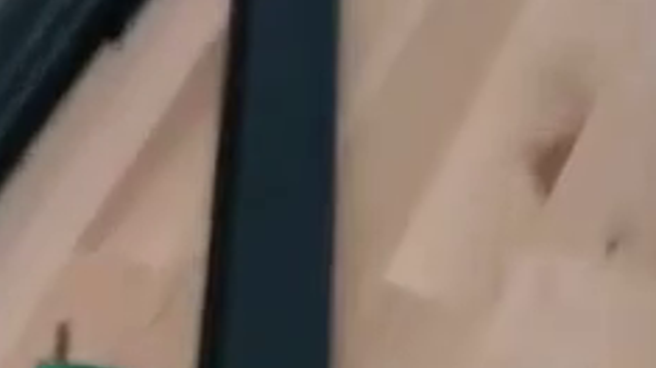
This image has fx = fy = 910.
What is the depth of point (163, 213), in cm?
38.4
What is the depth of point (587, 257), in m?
0.329
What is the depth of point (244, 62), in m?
0.407
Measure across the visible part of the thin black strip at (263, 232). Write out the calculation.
True size ≈ 5.1 cm
Edges: (213, 232), (333, 234)
Apparent size = sqrt((333 - 213)^2 + (234 - 232)^2) = 120 px
